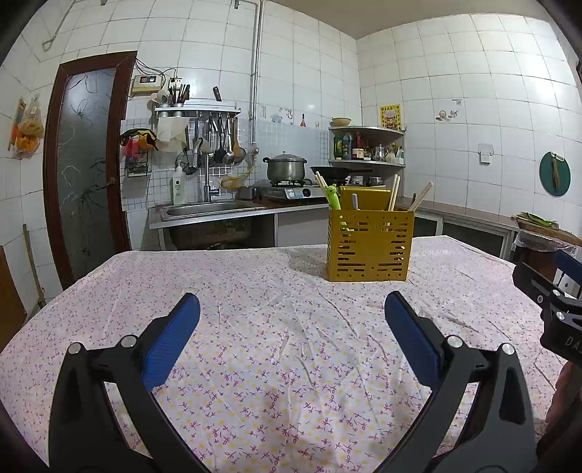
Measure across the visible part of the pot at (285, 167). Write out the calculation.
Physical size ≈ 24.2 cm
Edge pixels: (267, 170), (305, 168)
Size in pixels = √((305 - 267)² + (170 - 168)²) = 38 px
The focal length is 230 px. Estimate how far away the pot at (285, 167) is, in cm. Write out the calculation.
Distance from the camera = focal length · physical size / size in pixels = 230 · 24.2 / 38 = 146.5 cm
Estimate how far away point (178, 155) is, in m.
1.273
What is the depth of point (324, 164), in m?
2.031
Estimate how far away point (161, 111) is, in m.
1.052
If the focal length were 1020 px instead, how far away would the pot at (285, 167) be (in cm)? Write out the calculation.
Distance from the camera = focal length · physical size / size in pixels = 1020 · 24.2 / 38 = 649.6 cm
